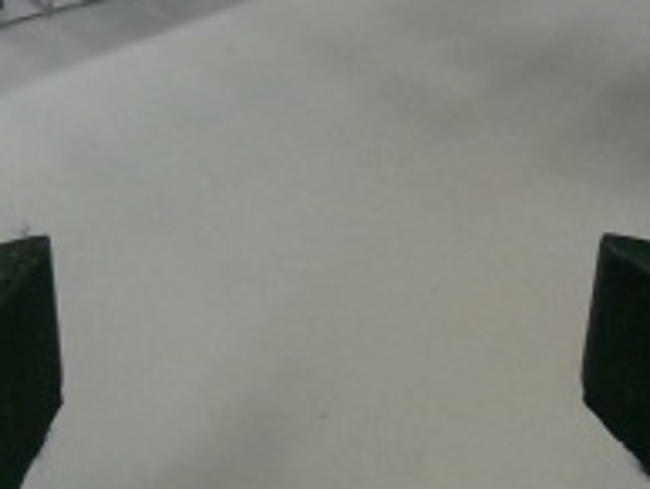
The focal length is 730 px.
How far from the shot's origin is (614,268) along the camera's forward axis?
0.315ft

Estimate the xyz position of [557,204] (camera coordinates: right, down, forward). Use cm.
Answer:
(8.0, -1.4, 26.2)

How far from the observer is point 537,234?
0.248 meters

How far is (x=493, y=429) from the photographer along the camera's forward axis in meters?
0.188

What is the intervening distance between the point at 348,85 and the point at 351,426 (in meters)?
0.142

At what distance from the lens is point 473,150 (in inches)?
10.60

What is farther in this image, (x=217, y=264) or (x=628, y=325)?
(x=217, y=264)

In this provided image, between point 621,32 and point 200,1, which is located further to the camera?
point 621,32

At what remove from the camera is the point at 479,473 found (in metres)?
0.178

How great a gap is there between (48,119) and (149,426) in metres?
0.106

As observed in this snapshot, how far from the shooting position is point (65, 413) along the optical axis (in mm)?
155

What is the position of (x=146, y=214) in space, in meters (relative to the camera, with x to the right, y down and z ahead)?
(-0.050, -0.008, 0.201)

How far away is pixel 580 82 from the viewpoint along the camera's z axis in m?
0.330

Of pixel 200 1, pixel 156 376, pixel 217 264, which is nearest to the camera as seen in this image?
pixel 156 376

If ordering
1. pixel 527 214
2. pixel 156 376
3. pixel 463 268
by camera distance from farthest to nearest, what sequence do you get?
pixel 527 214 → pixel 463 268 → pixel 156 376

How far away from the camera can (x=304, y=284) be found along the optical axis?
7.94 inches

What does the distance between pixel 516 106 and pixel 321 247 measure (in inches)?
5.14

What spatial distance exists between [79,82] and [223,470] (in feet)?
0.453

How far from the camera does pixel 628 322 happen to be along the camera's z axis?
9.5 centimetres

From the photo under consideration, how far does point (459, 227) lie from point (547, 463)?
0.261 ft

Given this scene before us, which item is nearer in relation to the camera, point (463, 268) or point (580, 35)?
point (463, 268)

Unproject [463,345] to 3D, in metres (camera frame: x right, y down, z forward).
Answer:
(0.037, 0.027, 0.204)

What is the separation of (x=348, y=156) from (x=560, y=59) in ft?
0.482
